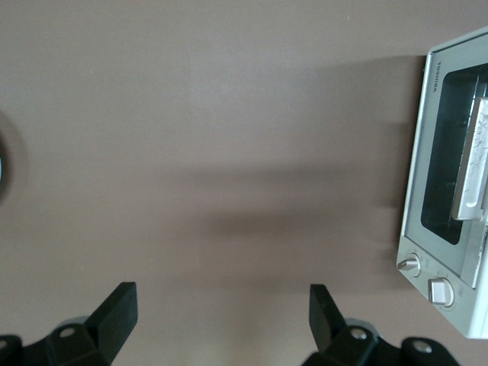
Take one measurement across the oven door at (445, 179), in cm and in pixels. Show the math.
Physical span ≈ 30.0 cm
Endpoints: (444, 265), (448, 47)
Apparent span = √((448 − 444)² + (265 − 47)²) = 218 px
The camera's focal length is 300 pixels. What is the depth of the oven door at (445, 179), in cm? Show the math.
Distance from the camera = focal length × physical span ÷ apparent span = 300 × 30.0 ÷ 218 = 41.3 cm
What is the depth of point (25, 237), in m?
0.53
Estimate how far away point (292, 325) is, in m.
0.57
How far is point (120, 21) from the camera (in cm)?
45.9
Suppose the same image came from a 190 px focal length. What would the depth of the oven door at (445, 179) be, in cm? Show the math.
Distance from the camera = focal length × physical span ÷ apparent span = 190 × 30.0 ÷ 218 = 26.1 cm
